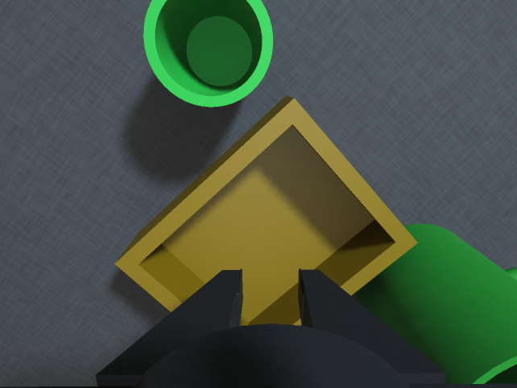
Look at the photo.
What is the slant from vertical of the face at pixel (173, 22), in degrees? Approx. 3 deg
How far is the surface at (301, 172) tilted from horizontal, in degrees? Approx. 0 deg
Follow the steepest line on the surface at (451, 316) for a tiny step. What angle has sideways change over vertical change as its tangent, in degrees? Approx. 0 deg
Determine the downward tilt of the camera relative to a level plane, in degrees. Approx. 74 deg
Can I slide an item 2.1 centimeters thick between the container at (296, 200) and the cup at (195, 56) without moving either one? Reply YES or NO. NO
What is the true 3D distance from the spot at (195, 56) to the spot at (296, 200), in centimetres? Approx. 8.8 centimeters
